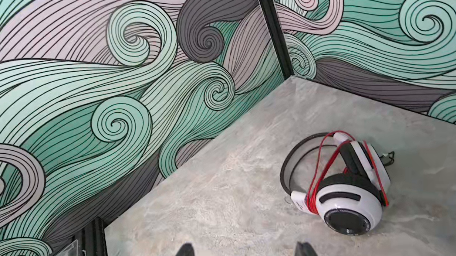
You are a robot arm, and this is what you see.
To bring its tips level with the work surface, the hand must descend 0.35 metres.
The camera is 0.44 metres above the work surface.
